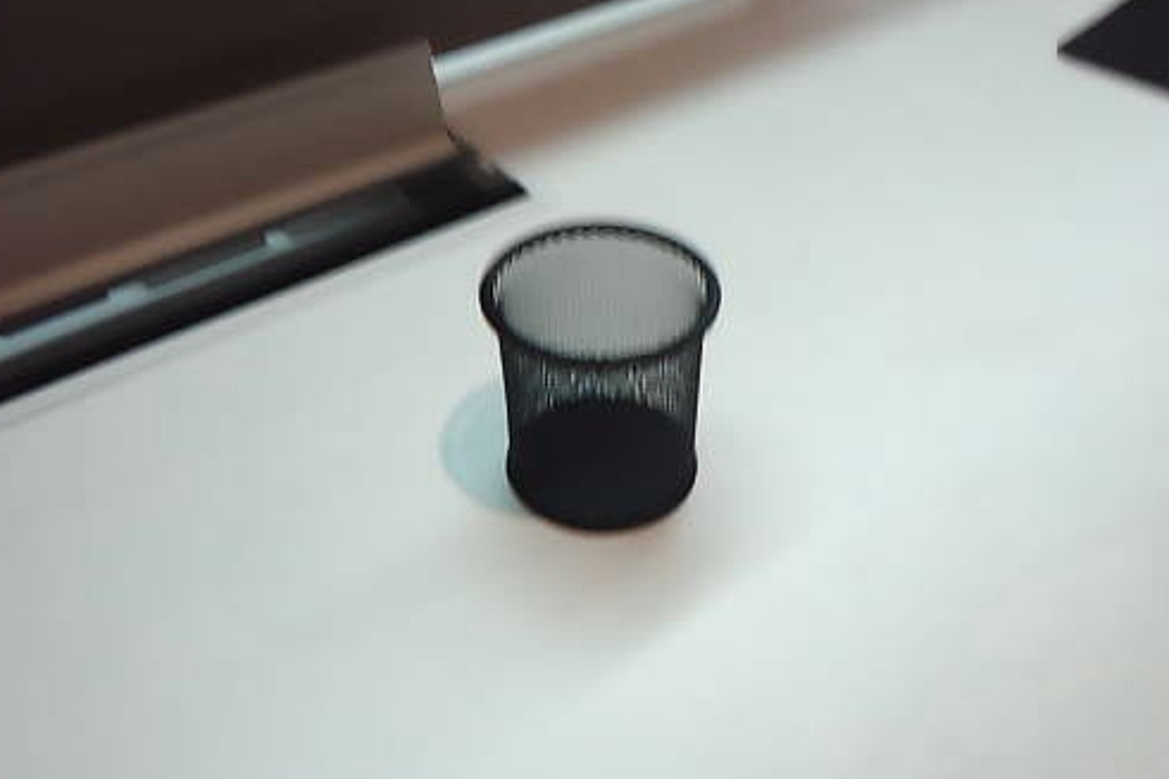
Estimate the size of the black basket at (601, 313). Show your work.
Real size ≈ 12.3 cm
Edges: (599, 225), (599, 527)
Apparent size = 527 - 225 = 302 px
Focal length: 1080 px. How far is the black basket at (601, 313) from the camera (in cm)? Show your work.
Distance = focal length × real size / apparent size = 1080 × 12.3 / 302 = 44.0 cm
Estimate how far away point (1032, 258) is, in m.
0.591
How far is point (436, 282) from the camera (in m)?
0.565
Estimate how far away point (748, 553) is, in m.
0.444
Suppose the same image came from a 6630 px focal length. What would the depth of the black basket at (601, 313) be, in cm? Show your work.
Distance = focal length × real size / apparent size = 6630 × 12.3 / 302 = 270.0 cm
